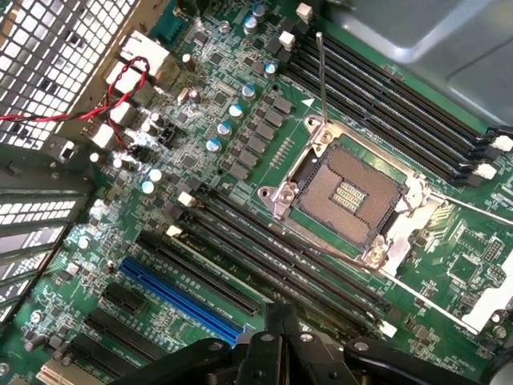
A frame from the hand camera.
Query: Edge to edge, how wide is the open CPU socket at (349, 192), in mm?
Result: 59 millimetres
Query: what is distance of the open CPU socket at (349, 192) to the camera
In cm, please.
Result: 21.0 centimetres
